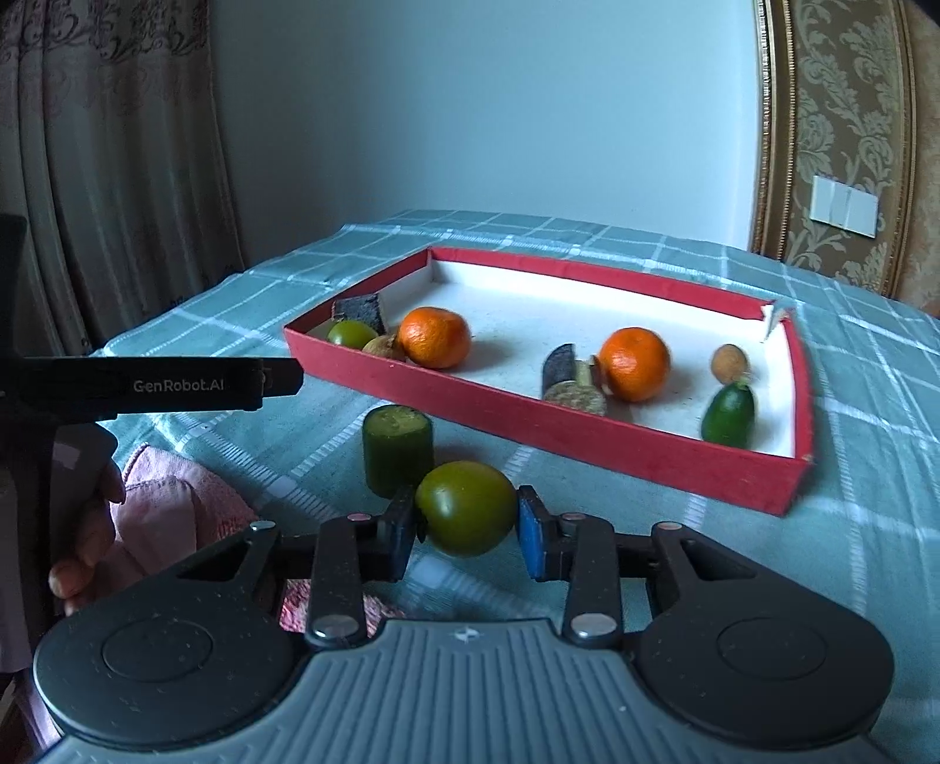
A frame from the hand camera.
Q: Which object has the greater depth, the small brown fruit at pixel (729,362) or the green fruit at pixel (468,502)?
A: The small brown fruit
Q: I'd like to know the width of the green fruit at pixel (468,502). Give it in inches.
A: 1.1 inches
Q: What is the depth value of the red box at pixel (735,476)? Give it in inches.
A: 6.5 inches
